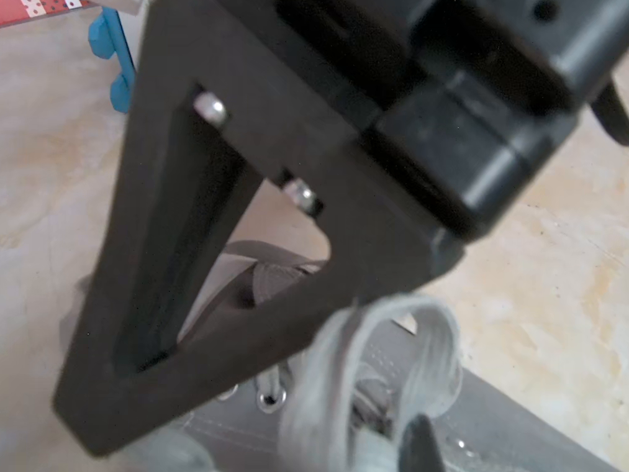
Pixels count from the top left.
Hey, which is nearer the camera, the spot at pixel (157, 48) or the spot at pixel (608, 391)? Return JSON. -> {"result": "spot at pixel (157, 48)"}
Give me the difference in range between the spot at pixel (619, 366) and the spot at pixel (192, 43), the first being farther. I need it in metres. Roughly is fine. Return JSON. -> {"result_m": 0.12}
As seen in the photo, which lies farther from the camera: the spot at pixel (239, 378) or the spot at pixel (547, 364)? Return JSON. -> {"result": "spot at pixel (547, 364)"}
